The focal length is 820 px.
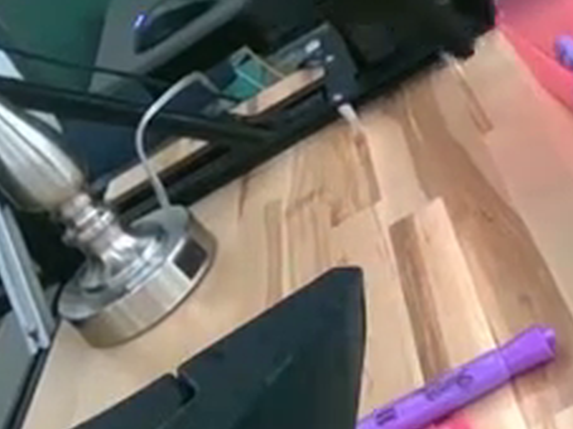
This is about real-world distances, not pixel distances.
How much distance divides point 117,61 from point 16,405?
0.58 meters

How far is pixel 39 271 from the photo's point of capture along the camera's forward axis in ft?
2.68

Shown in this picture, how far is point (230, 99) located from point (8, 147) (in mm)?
283

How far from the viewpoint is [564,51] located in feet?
1.96

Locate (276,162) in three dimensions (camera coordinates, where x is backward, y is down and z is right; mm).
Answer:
(-787, -49, -5)

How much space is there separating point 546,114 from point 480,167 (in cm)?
6.3

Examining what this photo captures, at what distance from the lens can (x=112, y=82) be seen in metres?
1.11

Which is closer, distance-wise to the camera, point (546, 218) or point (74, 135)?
point (546, 218)

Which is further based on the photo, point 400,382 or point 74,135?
point 74,135

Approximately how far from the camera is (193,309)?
26.22 inches

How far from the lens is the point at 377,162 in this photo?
0.67 meters

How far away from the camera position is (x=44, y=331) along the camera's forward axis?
2.544ft

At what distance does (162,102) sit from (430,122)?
10.55 inches

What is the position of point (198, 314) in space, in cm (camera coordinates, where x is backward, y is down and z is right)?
(-65.6, 7.4, -6.1)

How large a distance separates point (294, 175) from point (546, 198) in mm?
291

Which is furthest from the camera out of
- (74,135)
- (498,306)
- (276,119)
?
(74,135)

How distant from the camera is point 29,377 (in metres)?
0.75

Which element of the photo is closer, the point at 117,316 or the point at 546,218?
the point at 546,218

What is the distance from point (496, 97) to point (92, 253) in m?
0.34

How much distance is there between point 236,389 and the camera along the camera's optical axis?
0.07 m

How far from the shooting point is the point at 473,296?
1.551ft

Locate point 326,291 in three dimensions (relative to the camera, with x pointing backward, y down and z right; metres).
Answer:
(-0.098, 0.009, 0.005)

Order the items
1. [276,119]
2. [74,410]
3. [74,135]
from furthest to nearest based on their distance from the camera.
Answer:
[74,135] > [276,119] > [74,410]
